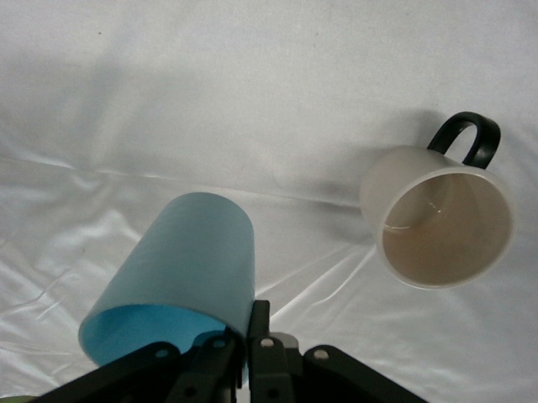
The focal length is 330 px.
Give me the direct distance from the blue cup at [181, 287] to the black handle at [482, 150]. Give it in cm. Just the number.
20.7
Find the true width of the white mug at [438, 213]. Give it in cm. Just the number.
8.7
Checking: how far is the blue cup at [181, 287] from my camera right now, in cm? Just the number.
12.0
